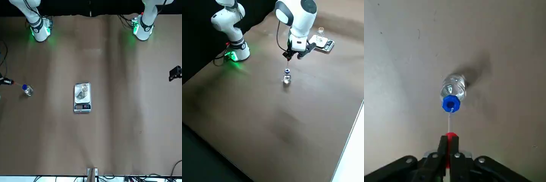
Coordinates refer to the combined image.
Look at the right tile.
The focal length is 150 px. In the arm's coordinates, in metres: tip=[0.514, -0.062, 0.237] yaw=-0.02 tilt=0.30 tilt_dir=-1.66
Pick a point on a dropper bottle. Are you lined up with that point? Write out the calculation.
Dropper bottle: pixel (453, 89)
Going straight down, the gripper lands at: (456, 80)
Gap right in the image ~ -0.006 m
Gap up in the image ~ -0.007 m
Image right, in the arm's axes = (cos(yaw), sin(yaw)) = (cos(-0.02), sin(-0.02)) = (1.000, -0.020)
Image up, in the arm's axes = (-sin(yaw), cos(yaw)) = (0.020, 1.000)
Move = gap right * image right + gap up * image up = -0.006 * (1.000, -0.020) + (-0.007) * (0.020, 1.000) = (-0.006, -0.007) m
Goal = tip + move = (0.514, -0.062) + (-0.006, -0.007) = (0.508, -0.069) m
Distance to move = sqrt((-0.006)**2 + (-0.007)**2) = 0.009 m
Lined up (within 0.02 m)? 0.009 < 0.02, so yes
